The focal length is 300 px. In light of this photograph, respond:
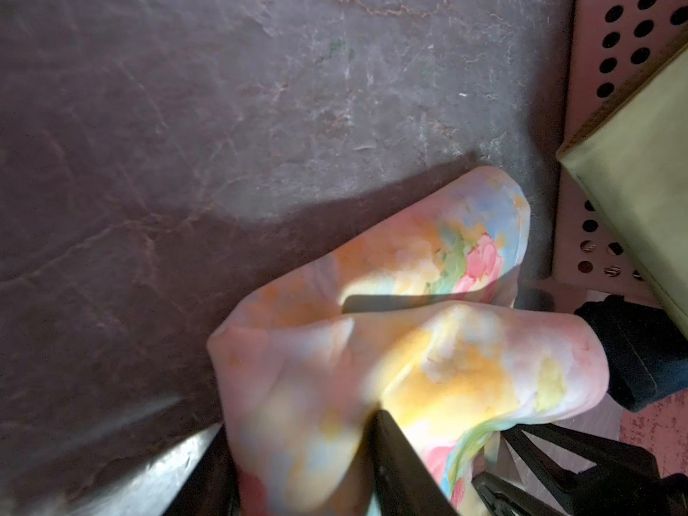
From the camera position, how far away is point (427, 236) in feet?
0.412

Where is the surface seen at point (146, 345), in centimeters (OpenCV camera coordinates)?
(-5.7, 2.4, 8.1)

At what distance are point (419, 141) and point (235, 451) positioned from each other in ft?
0.450

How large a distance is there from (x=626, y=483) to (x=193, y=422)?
0.827ft

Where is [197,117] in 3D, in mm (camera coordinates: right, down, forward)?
(-43, -38, 83)

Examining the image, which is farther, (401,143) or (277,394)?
(401,143)

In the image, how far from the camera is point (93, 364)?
0.240ft

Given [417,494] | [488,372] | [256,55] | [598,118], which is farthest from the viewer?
[598,118]

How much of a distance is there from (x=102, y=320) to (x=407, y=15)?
15.7 cm

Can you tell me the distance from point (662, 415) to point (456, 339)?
2.319 feet

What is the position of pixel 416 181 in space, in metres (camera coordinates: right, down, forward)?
(0.034, -0.034, 0.150)

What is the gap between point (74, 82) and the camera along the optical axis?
6.5 centimetres

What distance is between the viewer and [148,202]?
0.254 feet

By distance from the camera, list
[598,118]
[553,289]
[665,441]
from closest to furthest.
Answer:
[598,118] < [553,289] < [665,441]

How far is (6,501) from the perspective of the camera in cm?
6.4

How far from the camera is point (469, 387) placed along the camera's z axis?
11.4cm

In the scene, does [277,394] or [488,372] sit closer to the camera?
[277,394]

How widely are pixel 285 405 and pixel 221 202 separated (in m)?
0.059

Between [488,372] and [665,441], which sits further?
[665,441]

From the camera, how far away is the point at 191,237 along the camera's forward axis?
8.6 cm

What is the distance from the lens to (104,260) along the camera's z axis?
7.2cm

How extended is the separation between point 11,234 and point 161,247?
0.102 ft

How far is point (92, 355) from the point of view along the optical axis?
73 mm
